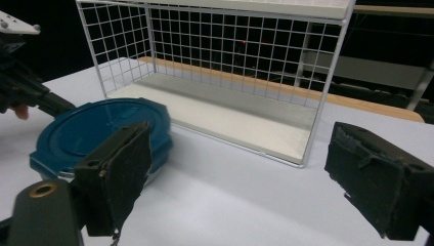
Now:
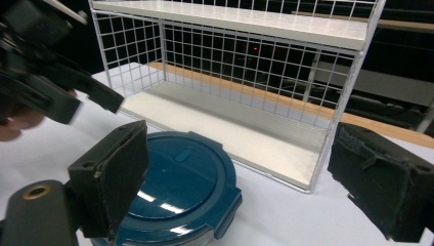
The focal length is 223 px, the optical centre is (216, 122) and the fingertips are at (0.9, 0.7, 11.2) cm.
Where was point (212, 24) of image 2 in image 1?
[199, 3]
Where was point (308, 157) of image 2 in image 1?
[300, 134]
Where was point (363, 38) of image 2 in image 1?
[345, 6]
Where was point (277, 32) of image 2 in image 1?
[264, 7]
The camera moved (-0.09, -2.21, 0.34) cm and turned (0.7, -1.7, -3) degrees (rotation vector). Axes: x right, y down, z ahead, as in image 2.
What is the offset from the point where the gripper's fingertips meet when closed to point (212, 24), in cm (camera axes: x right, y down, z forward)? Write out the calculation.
Same point in image 1: (199, 3)
Lens distortion: small
With the camera's turn undone = (199, 3) rotated by (-0.7, 1.7, 3) degrees = (212, 6)
Shift in y = 6 - 24 = -18 px
Pixels from centre = 6 - 122 = -116 px
Depth = (focal length × move down - pixels from centre × move ahead) / shift = (223 × (-2.21) - (-116) × 0.34) / (-18) = (-492.83 - (-39.44)) / (-18) = -453.39 / (-18) = 25.2 cm
Right of the camera = (x - centre x) × depth / focal length = (212 - 216) × 25.2 / 223 = -0.5 cm
Down from the camera = (y - centre y) × depth / focal length = (24 - 122) × 25.2 / 223 = -11.1 cm
From the fingertips = (right, down, depth) - fingertips = (-0.5, -11.1, 25.2) - (0.9, 0.7, 11.2) = (-1.4, -11.8, 14.0) cm
Between the fingers? no
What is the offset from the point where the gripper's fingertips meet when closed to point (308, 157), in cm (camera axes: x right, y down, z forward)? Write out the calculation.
Same point in image 1: (300, 134)
Lens distortion: small
With the camera's turn undone = (300, 134) rotated by (-0.7, 1.7, 3) degrees = (307, 142)
Shift in y = 142 - 157 = -15 px
Pixels from centre = 142 - 122 = 20 px
Depth = (focal length × move down - pixels from centre × move ahead) / shift = (223 × (-2.21) - 20 × 0.34) / (-15) = (-492.83 - 6.8) / (-15) = -499.63 / (-15) = 33.3 cm
Right of the camera = (x - centre x) × depth / focal length = (308 - 216) × 33.3 / 223 = 13.7 cm
Down from the camera = (y - centre y) × depth / focal length = (157 - 122) × 33.3 / 223 = 5.2 cm
From the fingertips = (right, down, depth) - fingertips = (13.7, 5.2, 33.3) - (0.9, 0.7, 11.2) = (12.8, 4.5, 22.1) cm
Between the fingers? no
